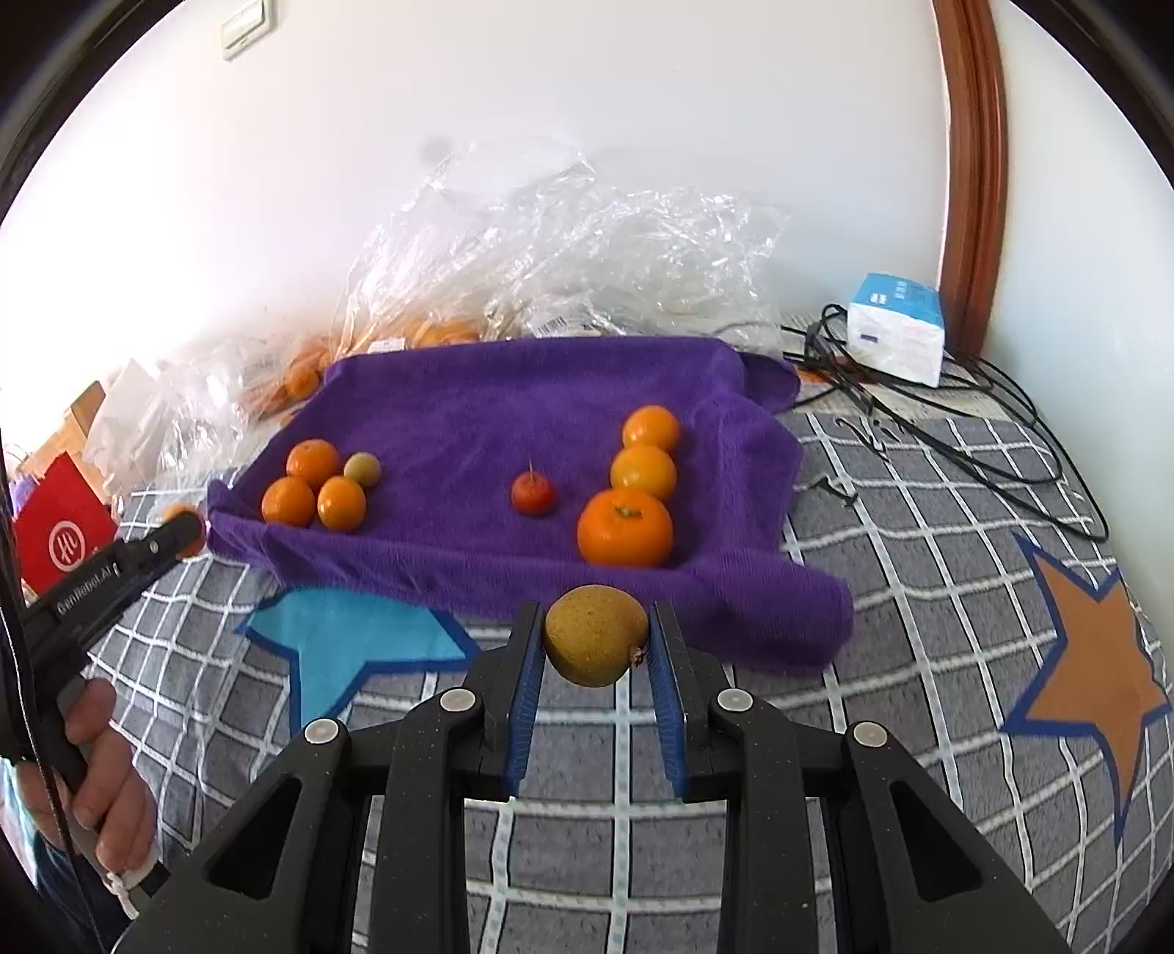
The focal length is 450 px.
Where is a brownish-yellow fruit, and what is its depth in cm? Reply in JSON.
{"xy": [596, 635], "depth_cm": 10.4}
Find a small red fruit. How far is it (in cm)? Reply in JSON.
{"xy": [533, 494], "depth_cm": 23.2}
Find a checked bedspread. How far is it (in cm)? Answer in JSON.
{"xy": [918, 588], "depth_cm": 17.4}
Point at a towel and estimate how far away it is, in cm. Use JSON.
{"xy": [478, 412], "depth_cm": 32.3}
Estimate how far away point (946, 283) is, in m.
0.373
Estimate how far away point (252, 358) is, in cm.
36.1
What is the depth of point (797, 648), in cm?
15.5
